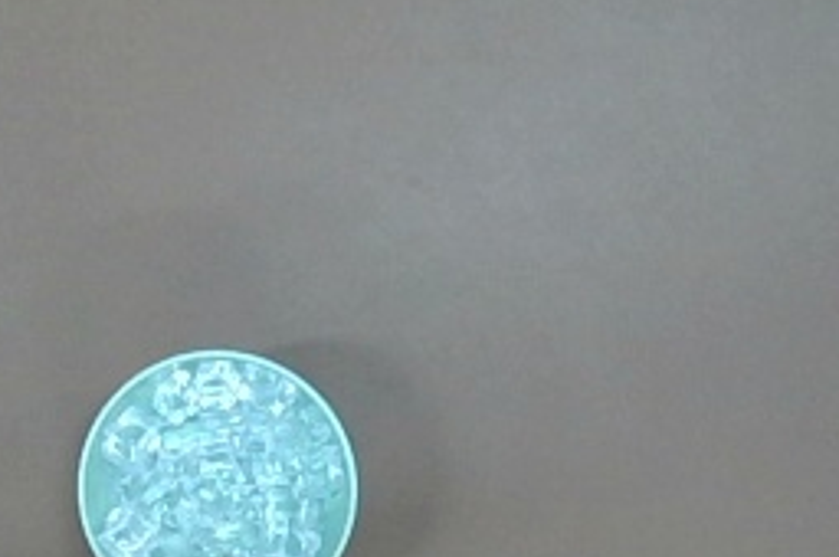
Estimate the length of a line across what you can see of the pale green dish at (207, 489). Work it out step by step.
Physical span ≈ 13.5 cm
Edge pixels: (80, 489), (358, 489)
Span in pixels = 358 - 80 = 278 px
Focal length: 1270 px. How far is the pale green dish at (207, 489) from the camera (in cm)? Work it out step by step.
Distance = focal length * physical span / span in pixels = 1270 * 13.5 / 278 = 61.7 cm
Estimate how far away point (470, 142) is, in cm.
65.2
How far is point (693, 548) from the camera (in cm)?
66.6
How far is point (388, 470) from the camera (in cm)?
66.3
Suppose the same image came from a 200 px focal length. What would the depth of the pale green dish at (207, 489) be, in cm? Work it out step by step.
Distance = focal length * physical span / span in pixels = 200 * 13.5 / 278 = 9.7 cm
